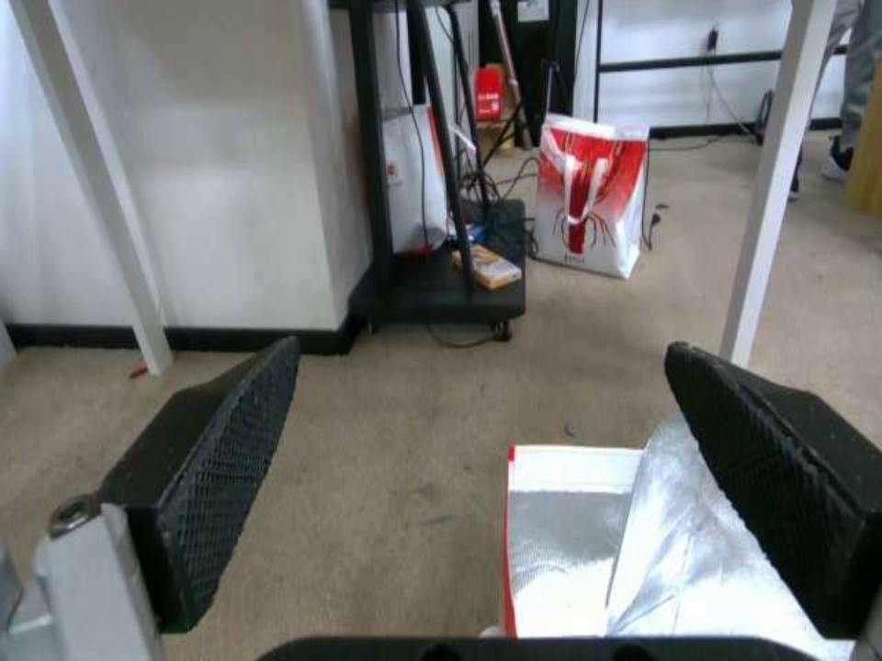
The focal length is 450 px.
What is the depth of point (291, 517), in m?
0.685
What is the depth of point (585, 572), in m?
0.324
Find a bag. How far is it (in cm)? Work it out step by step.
Location: (593, 163)
Edge pixels: (537, 192), (642, 200)
Size in the image = √((642 - 537)² + (200 - 192)²) = 105 px
Real size ≈ 28.1 cm
Distance = focal length · real size / size in the image = 450 · 28.1 / 105 = 120.4 cm
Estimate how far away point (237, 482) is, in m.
0.084
